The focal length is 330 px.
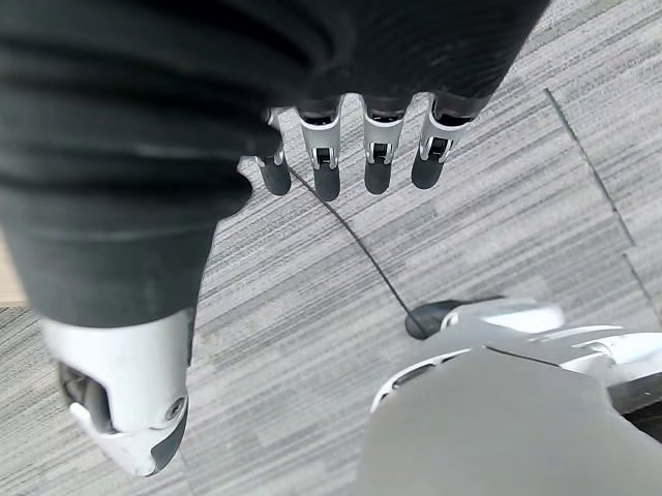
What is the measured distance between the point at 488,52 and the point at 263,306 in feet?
1.883

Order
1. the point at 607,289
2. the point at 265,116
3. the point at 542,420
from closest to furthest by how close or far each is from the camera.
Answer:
the point at 265,116
the point at 542,420
the point at 607,289

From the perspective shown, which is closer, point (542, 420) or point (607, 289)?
point (542, 420)

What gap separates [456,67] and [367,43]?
0.074ft

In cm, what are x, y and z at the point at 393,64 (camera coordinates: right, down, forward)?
(1.7, -4.4, 7.2)

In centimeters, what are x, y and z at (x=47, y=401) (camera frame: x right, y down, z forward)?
(-56.8, 29.2, 69.0)

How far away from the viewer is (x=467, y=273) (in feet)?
1.852

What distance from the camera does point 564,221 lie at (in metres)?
0.542

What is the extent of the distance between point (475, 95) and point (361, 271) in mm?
498

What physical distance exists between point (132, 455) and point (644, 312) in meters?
0.731

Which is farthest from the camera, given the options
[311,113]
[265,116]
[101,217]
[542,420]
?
[542,420]

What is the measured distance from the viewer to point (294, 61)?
6.1 cm

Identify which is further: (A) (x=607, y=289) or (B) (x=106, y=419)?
(A) (x=607, y=289)

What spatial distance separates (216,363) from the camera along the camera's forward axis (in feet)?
2.060

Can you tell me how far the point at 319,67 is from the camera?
0.068 meters

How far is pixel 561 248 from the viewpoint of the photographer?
0.544 metres

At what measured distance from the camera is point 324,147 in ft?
0.524

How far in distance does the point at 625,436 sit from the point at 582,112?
1.975ft

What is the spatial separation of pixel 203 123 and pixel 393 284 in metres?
0.551

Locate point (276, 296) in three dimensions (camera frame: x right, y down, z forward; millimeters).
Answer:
(-72, 60, 608)

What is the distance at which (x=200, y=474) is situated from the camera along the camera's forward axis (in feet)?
2.090

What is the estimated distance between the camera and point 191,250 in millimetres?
64

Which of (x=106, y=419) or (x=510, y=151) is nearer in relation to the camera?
(x=106, y=419)
